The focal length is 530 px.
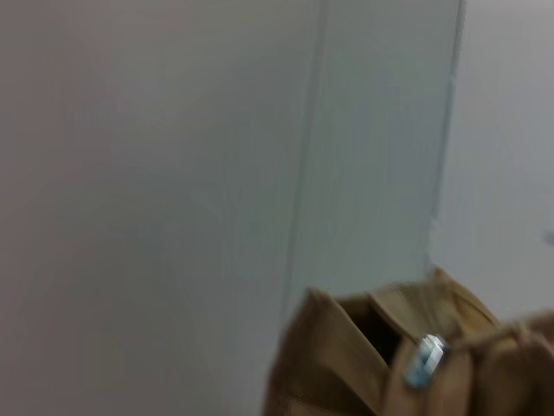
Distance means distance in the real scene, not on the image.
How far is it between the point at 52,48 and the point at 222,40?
0.177 m

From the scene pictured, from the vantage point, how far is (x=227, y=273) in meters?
0.572

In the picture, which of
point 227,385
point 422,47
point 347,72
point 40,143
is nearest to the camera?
point 40,143

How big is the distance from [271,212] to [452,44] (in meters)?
0.542

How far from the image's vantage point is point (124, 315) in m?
0.480

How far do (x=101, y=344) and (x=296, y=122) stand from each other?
0.332 meters

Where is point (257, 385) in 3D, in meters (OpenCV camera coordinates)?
(-0.016, 0.209, 0.633)

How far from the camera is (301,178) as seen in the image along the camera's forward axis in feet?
2.143

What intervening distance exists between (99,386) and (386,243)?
507mm

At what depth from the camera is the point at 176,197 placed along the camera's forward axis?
1.667ft

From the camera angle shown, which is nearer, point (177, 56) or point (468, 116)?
point (177, 56)

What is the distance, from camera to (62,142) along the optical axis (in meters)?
0.422

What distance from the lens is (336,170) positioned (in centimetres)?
70.9

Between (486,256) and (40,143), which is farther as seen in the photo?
(486,256)

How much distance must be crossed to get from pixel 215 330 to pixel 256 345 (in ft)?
0.251

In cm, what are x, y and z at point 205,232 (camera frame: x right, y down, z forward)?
(-6.8, 2.3, 54.2)

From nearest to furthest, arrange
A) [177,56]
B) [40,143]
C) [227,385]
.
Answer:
1. [40,143]
2. [177,56]
3. [227,385]

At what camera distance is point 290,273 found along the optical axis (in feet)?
2.157

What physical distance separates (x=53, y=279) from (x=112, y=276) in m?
0.052

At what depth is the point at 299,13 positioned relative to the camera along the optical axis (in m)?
0.620

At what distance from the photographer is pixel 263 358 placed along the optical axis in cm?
63.6

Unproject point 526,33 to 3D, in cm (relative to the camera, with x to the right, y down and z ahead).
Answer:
(42.2, -29.2, 87.9)

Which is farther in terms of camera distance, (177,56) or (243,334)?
(243,334)
